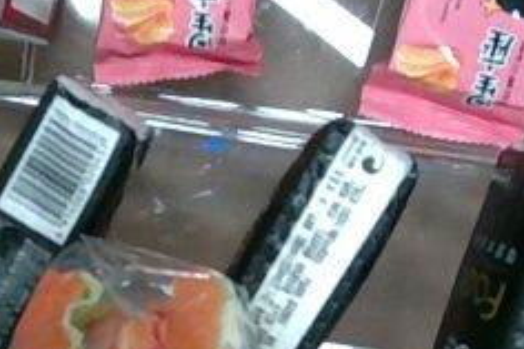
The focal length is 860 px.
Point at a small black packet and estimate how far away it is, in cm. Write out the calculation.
Pixel: (325, 225)
Edges: (253, 224), (358, 288)
Size in the image = √((358 - 253)² + (288 - 224)²) = 123 px
Real size ≈ 3.1 cm
Depth = focal length × real size / size in the image = 860 × 3.1 / 123 = 21.7 cm
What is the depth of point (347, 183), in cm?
20.9
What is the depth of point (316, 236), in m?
0.21
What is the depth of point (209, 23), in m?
0.28
